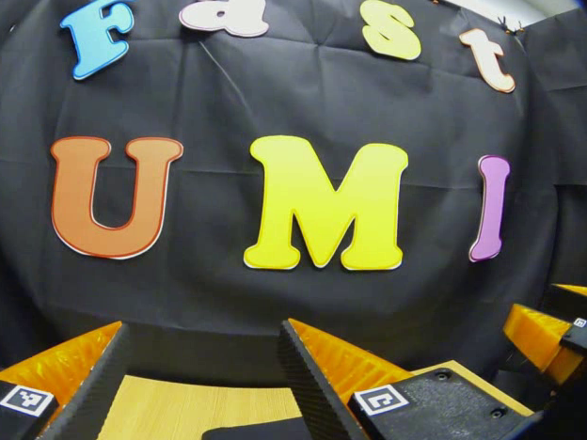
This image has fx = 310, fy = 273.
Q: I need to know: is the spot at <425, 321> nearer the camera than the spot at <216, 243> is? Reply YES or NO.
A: NO
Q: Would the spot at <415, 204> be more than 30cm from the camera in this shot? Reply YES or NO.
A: YES
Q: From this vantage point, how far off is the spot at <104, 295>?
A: 52.6cm
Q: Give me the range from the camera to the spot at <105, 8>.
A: 52.1cm
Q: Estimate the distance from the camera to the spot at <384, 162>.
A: 63.4cm
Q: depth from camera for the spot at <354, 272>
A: 63.0cm
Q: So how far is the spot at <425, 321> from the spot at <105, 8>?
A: 128.2cm
